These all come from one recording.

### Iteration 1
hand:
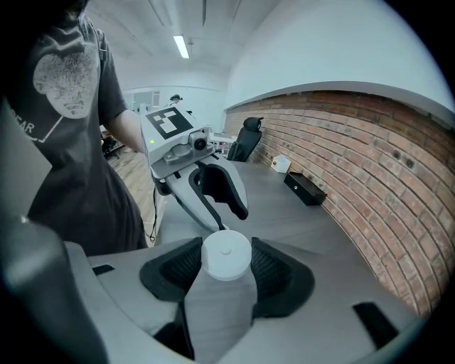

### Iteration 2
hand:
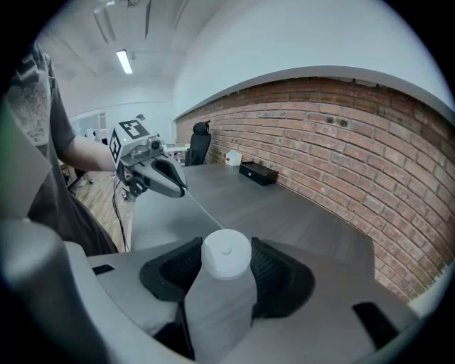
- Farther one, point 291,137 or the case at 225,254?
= point 291,137
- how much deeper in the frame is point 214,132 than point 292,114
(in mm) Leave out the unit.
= 796
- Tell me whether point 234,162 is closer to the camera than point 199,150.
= yes
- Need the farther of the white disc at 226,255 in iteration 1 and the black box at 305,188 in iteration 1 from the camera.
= black box
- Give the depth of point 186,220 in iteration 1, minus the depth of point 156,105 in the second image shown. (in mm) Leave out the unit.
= -2576
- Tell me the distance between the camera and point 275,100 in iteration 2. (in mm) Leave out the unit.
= 584
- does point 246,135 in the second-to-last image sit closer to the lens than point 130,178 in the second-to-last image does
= yes
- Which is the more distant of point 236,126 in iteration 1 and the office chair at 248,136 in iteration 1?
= point 236,126 in iteration 1
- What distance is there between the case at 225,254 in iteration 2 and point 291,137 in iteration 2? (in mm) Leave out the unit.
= 711
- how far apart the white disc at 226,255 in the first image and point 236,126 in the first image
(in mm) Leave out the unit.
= 2653
